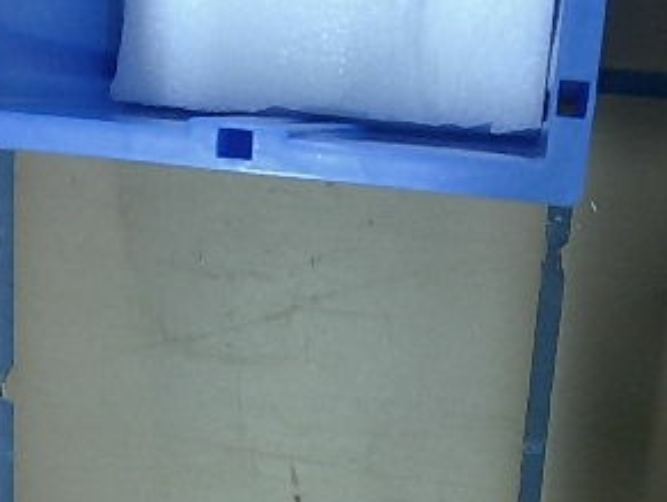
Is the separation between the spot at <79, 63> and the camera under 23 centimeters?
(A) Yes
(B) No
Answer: B
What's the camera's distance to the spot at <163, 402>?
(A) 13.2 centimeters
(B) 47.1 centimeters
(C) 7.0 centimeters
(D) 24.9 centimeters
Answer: B
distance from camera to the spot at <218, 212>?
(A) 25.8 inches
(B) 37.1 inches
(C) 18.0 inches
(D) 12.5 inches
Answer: C
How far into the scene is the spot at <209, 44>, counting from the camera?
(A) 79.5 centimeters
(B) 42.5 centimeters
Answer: B
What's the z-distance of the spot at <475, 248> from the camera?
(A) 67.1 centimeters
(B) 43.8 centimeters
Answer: B
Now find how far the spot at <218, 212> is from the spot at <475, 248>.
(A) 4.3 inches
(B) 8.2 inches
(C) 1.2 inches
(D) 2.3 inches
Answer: A
